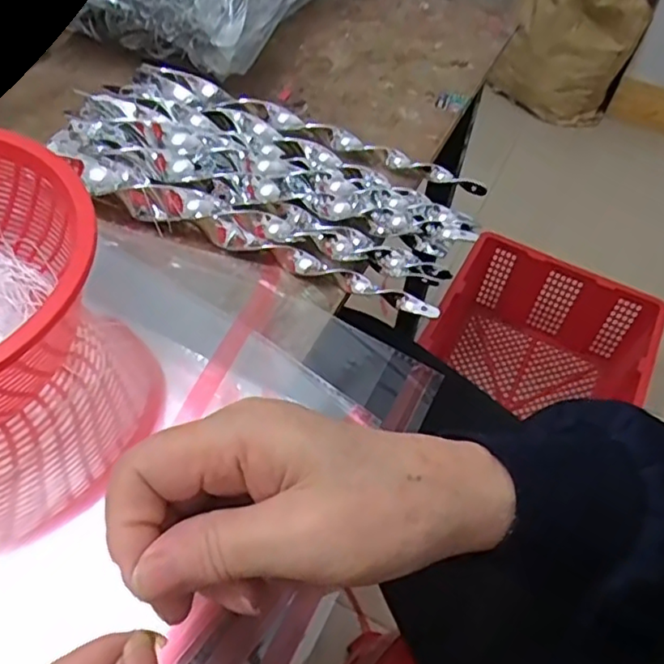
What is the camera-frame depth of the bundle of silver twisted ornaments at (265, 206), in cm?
43.8
